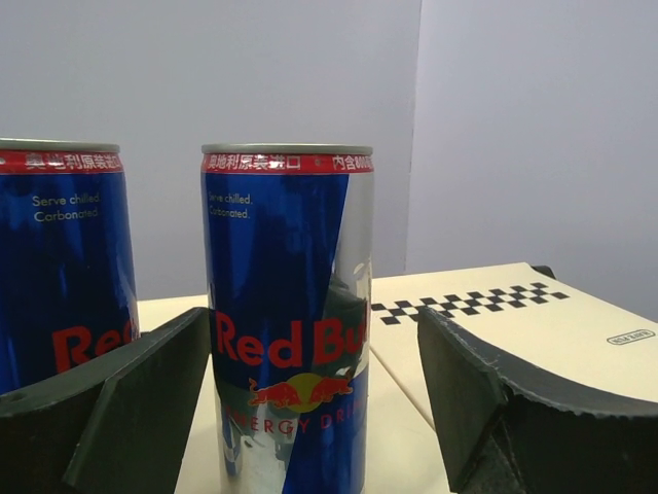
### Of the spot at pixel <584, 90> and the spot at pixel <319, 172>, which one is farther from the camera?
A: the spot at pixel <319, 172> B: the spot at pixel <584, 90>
B: the spot at pixel <584, 90>

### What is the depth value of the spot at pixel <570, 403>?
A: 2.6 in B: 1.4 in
A: 2.6 in

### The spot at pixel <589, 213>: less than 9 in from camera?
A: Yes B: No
B: No

